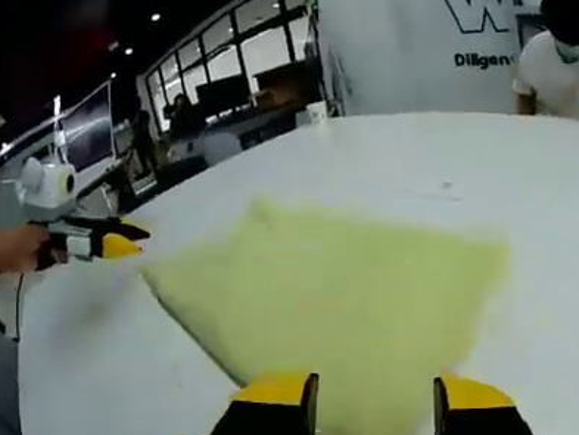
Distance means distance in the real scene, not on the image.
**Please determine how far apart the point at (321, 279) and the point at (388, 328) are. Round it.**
roughly 10 cm

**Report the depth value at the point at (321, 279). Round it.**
Roughly 30 cm.

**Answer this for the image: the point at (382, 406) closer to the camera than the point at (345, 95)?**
yes

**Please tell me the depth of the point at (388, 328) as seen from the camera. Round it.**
The camera is 21 cm from the point at (388, 328).

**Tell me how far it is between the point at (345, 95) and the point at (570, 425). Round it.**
They're about 276 cm apart.

